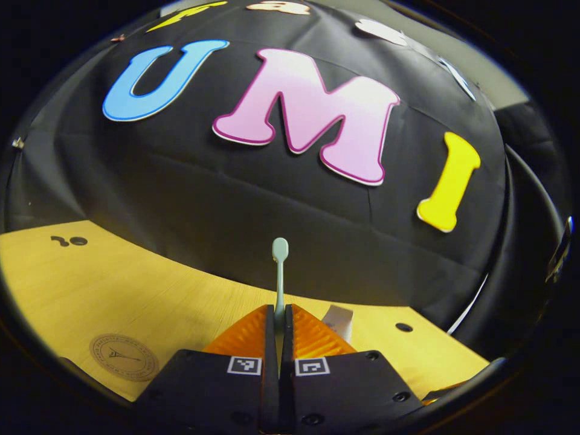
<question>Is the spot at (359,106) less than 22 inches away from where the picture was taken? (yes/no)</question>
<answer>yes</answer>
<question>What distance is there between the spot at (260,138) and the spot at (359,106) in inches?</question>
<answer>9.3 inches</answer>
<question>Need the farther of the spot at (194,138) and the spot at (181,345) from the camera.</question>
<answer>the spot at (194,138)</answer>
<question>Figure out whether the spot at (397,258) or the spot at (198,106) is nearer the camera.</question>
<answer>the spot at (198,106)</answer>
